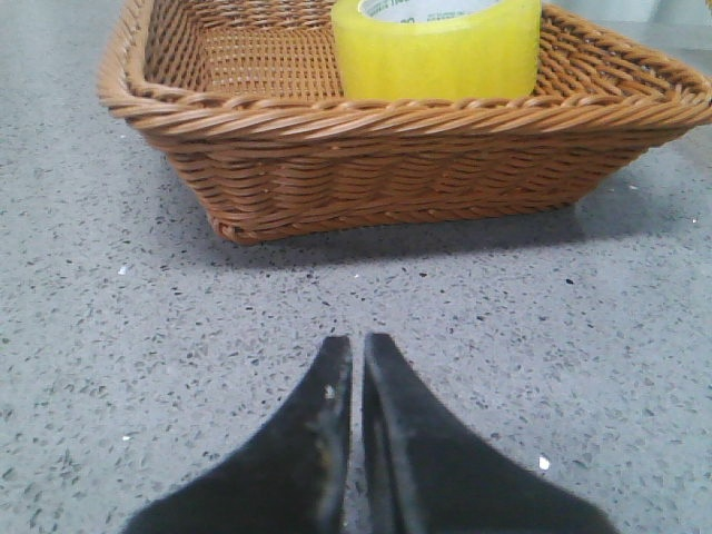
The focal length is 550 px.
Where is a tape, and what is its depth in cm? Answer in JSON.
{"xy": [402, 49], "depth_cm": 25.7}
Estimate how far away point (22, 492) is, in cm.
13.3
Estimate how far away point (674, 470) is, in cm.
15.3
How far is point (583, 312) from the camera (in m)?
0.203
